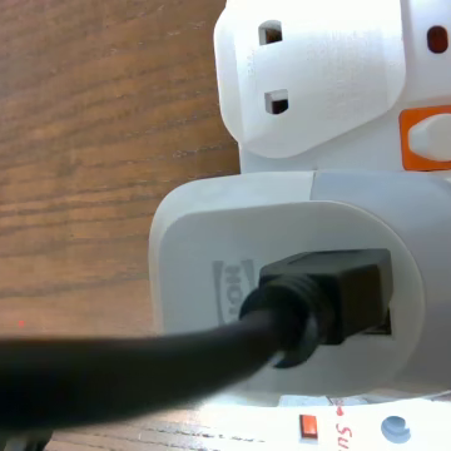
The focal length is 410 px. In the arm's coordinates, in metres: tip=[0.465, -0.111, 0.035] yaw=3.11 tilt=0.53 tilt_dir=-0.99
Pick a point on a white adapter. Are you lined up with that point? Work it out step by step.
White adapter: pixel (239, 221)
Where the gripper would land: (242, 372)
Offset right in the image ≈ 0.004 m
Offset up in the image ≈ 0.035 m
Image right, in the arm's axes = (cos(yaw), sin(yaw)) = (cos(3.11), sin(3.11)) = (-1.000, 0.032)
Image up, in the arm's axes = (-sin(yaw), cos(yaw)) = (-0.032, -1.000)
Move = offset right × image right + offset up × image up = 0.004 × (-1.000, 0.032) + 0.035 × (-0.032, -1.000) = (-0.005, -0.035) m
New position = tip + move = (0.465, -0.111) + (-0.005, -0.035) = (0.460, -0.146) m
Distance to move = √((-0.005)² + (-0.035)²) = 0.035 m
Lined up (within 0.02 m)? 0.035 ≥ 0.02, so no
